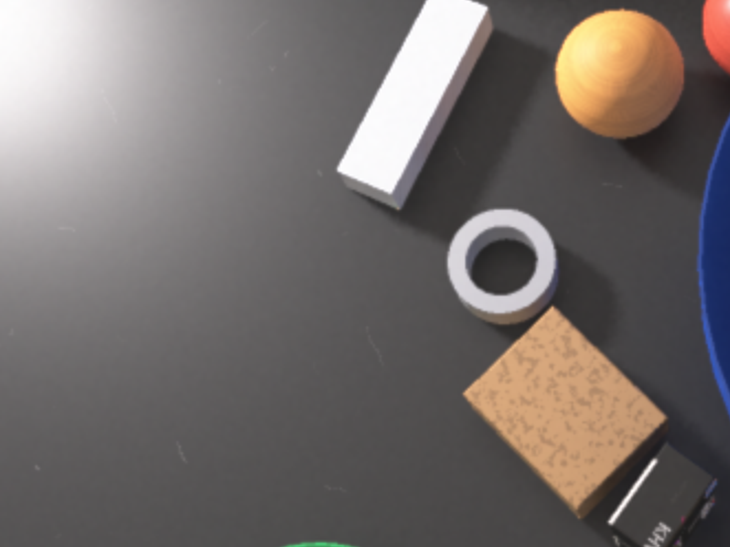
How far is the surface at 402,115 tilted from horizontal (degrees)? 0
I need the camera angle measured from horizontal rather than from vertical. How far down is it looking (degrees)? 70
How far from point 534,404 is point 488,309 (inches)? 2.0
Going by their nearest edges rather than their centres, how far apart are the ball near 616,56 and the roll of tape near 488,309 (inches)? 1.8
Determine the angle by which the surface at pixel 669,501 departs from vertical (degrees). 90
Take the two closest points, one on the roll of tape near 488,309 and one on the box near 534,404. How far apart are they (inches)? 0.4
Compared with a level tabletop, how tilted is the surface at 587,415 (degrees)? 0
